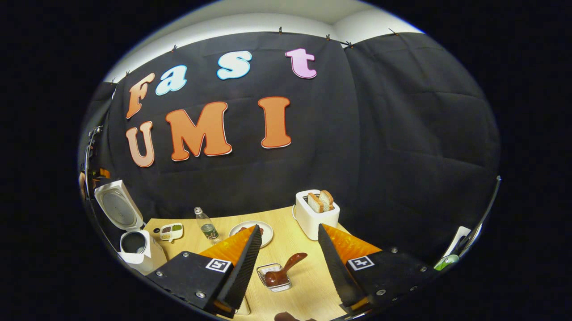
Input: Is the white toaster set back farther from the camera than the spot at pixel x=182, y=224? Yes or no?
Output: No
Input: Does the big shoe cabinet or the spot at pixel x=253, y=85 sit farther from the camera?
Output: Big shoe cabinet not found
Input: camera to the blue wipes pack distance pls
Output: Not in frame
Input: Estimate the camera's range to the spot at pixel x=283, y=183.
Output: Approximately 81.7 cm
